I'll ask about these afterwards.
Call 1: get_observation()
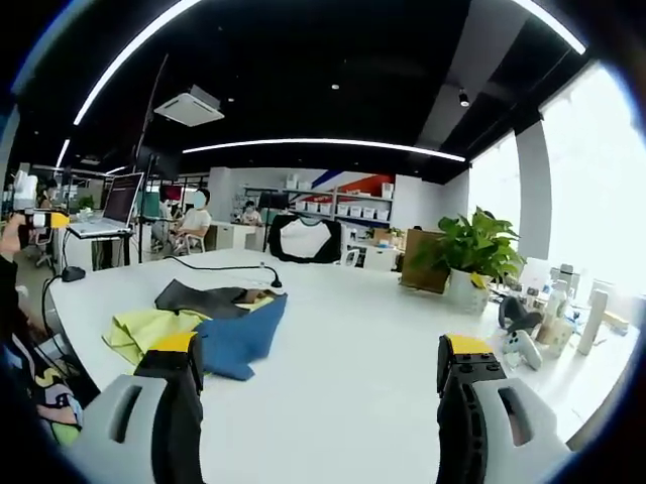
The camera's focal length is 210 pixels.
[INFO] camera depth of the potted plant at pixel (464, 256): 0.58 metres.
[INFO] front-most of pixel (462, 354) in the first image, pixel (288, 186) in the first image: Pixel (462, 354) in the first image.
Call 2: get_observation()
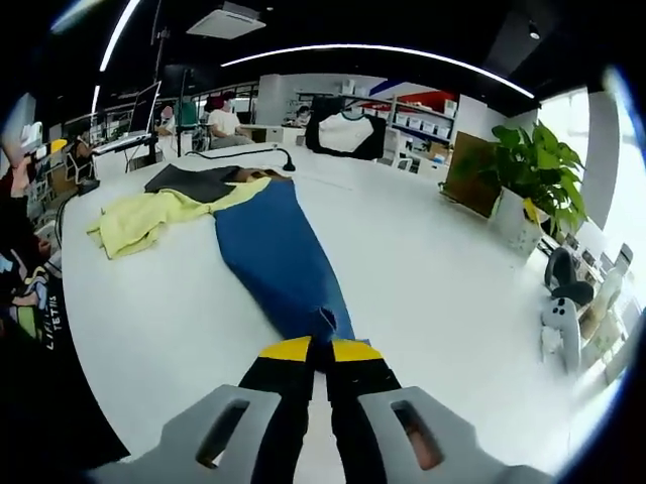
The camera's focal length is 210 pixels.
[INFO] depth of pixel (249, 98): 5.33 metres.
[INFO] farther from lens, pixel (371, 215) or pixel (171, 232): Pixel (371, 215).
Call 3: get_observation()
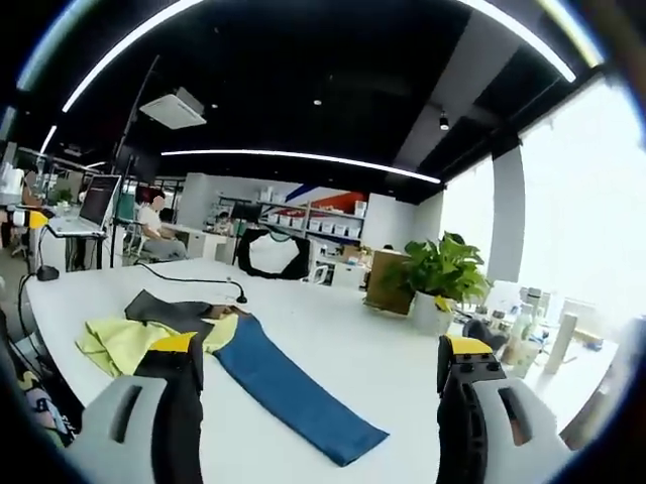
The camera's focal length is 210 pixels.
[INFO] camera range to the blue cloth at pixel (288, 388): 0.28 metres.
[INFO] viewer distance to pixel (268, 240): 1.37 metres.
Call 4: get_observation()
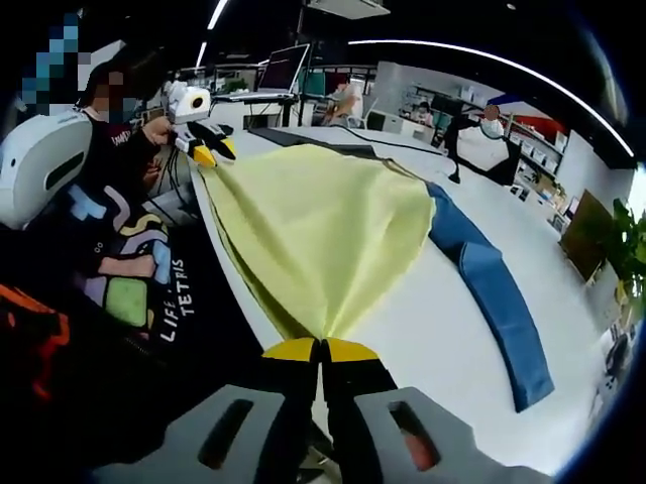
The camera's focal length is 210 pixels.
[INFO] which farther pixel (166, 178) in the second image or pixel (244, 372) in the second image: Pixel (166, 178) in the second image.
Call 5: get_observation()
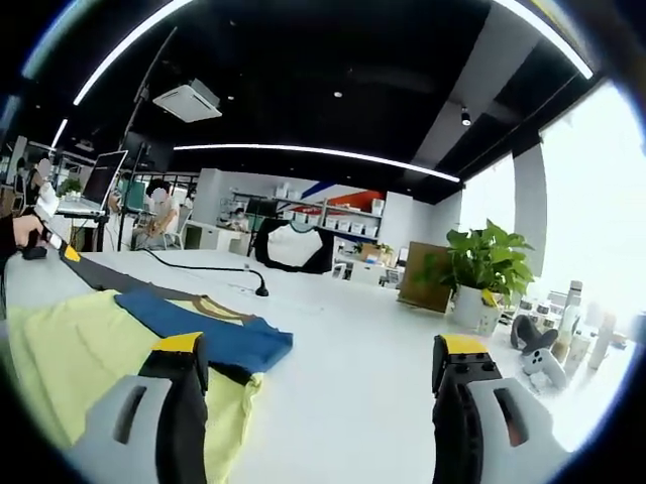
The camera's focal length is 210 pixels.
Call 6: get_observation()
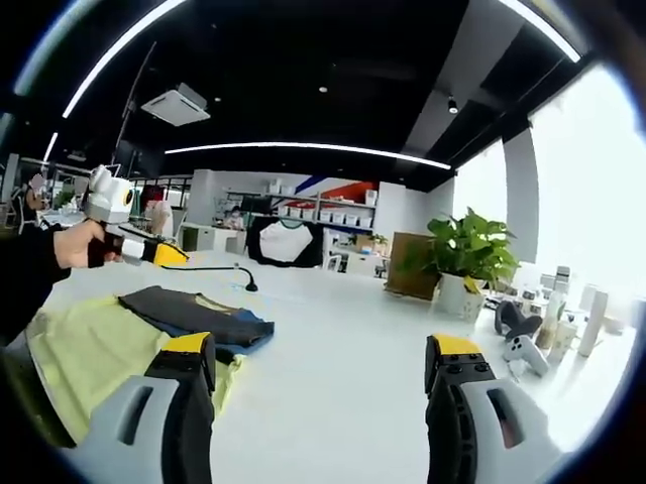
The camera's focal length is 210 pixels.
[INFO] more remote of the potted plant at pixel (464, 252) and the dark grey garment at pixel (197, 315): The potted plant.
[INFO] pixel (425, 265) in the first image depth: 0.80 metres.
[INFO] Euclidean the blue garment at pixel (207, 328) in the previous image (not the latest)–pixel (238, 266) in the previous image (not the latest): 0.59 metres.
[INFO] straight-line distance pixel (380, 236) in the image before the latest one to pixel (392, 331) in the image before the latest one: 4.75 metres.
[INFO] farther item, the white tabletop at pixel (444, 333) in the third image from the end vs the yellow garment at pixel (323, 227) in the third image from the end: The yellow garment.
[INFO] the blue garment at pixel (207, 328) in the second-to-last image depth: 0.28 metres.
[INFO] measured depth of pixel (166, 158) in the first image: 1.68 metres.
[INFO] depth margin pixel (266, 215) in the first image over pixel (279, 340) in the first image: 3.73 metres.
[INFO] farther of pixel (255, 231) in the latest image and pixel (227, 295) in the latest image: Pixel (255, 231) in the latest image.
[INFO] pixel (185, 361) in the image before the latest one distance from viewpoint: 0.07 metres.
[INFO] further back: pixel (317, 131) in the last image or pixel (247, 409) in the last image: Pixel (317, 131) in the last image.
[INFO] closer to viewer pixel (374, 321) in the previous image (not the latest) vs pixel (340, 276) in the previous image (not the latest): Pixel (374, 321) in the previous image (not the latest).
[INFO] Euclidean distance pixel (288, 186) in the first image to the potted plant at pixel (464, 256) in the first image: 5.35 metres.
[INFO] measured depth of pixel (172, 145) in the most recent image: 4.01 metres.
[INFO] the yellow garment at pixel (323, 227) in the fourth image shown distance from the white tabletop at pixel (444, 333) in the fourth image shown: 0.16 metres.
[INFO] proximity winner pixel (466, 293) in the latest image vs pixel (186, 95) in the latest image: Pixel (466, 293) in the latest image.
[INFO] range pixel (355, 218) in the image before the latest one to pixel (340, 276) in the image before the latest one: 2.71 metres.
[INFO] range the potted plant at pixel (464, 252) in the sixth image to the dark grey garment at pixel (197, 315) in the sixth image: 0.72 metres.
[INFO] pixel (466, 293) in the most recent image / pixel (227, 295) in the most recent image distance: 0.70 metres.
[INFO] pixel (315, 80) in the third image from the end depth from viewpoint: 1.58 metres.
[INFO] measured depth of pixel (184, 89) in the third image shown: 1.95 metres.
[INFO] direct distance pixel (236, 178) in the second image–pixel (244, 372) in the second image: 0.39 metres.
